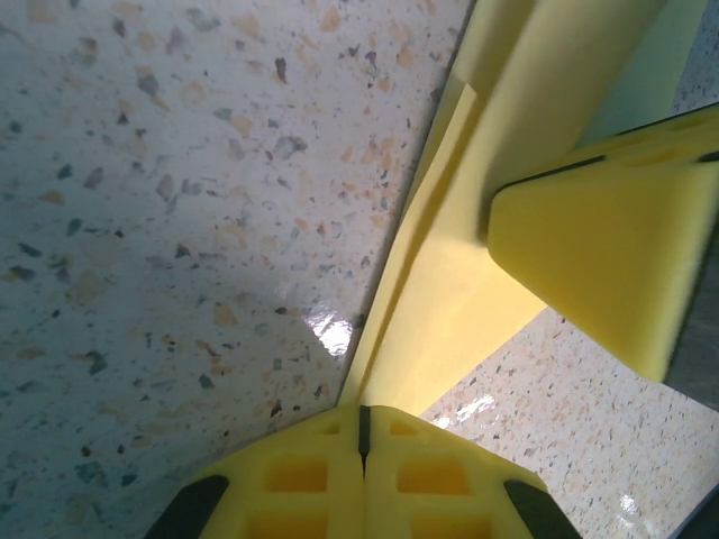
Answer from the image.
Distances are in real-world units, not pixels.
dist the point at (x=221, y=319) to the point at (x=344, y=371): 2.9 cm
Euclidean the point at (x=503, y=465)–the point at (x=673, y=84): 13.8 cm
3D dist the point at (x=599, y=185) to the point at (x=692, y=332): 2.6 cm
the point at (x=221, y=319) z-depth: 7.3 cm
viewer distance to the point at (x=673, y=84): 13.8 cm
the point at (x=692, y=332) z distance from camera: 6.6 cm
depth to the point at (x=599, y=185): 7.1 cm
